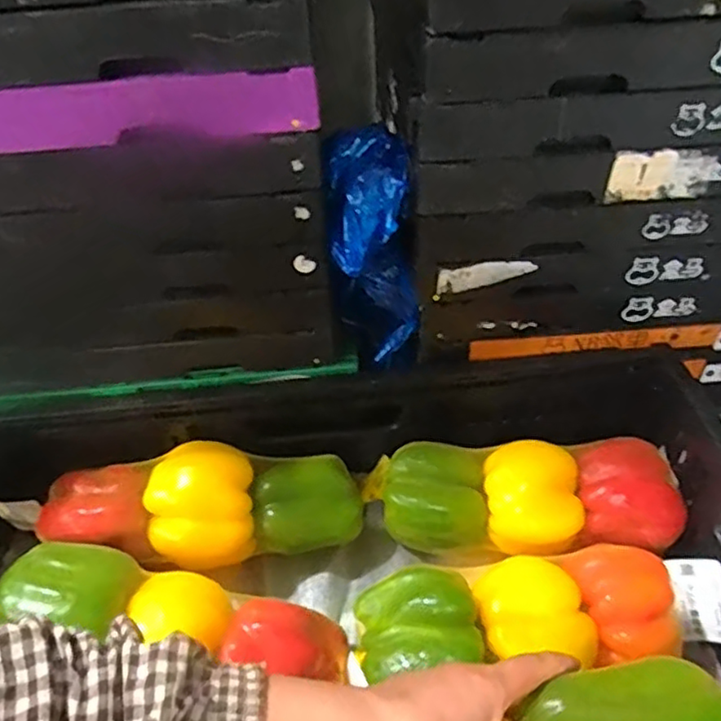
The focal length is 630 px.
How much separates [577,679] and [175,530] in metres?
0.302

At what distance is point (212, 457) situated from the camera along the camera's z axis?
0.504 meters

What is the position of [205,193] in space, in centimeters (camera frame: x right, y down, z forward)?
(-10.3, -11.1, 42.0)

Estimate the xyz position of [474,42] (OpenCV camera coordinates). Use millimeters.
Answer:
(68, -189, 377)

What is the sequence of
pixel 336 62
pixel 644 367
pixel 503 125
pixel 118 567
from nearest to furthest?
pixel 503 125 → pixel 118 567 → pixel 644 367 → pixel 336 62

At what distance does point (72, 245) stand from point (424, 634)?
1.196 ft

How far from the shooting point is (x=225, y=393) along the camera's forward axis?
0.527m

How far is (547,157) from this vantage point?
42.4 cm

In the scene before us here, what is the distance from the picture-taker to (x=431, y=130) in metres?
0.407

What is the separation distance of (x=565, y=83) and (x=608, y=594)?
1.123 feet

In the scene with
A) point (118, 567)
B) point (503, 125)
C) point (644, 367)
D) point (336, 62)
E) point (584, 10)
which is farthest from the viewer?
point (336, 62)

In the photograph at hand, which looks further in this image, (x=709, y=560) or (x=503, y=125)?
(x=709, y=560)

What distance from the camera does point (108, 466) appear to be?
1.766 feet

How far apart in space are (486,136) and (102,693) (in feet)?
1.238

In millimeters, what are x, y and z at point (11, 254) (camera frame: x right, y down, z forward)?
(-255, -78, 463)

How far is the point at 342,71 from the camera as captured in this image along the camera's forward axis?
29.57 inches

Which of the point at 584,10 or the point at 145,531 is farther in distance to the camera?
the point at 145,531

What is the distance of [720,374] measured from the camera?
57.8 cm

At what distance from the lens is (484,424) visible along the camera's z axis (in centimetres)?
57.7

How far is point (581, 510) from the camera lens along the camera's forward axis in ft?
1.639

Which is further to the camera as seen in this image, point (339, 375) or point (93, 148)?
point (339, 375)

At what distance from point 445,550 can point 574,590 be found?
0.372 ft

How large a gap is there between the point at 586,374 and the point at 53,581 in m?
0.443
